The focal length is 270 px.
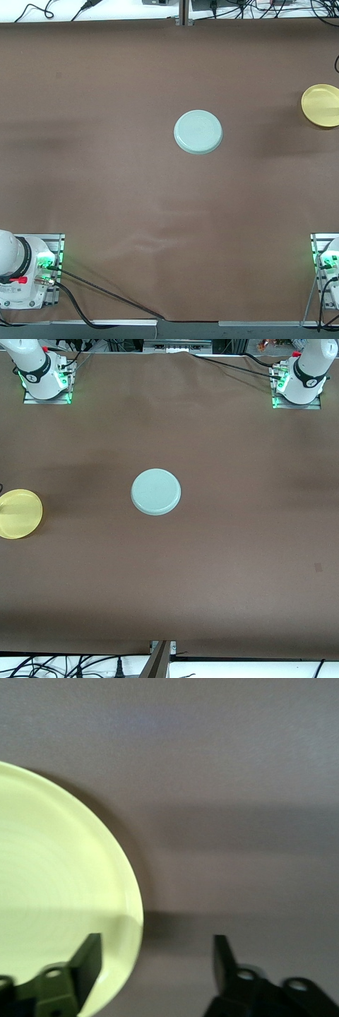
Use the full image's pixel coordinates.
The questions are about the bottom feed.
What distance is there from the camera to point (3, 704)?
5.84 inches

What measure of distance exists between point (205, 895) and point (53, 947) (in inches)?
4.25

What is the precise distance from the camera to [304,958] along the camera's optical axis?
201 mm

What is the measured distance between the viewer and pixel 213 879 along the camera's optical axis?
18.0 centimetres

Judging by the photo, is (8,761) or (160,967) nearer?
(8,761)

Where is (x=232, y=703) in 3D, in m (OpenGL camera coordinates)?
(0.036, 0.081, -0.153)

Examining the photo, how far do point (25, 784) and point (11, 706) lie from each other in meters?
0.042

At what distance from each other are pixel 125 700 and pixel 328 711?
11.7cm

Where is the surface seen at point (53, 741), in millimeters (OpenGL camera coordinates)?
(-65, 59, -154)

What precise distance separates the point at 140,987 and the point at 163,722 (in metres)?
0.181

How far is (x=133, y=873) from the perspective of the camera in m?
0.163

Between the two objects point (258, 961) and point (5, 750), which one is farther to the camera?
point (258, 961)

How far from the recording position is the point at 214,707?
0.502ft

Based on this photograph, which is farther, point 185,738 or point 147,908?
point 147,908

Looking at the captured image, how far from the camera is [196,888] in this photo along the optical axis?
182mm

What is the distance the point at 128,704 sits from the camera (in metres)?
0.151

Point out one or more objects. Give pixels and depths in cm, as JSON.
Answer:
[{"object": "yellow plate", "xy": [27, 883], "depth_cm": 17.3}]

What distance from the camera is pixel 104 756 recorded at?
15.7 cm
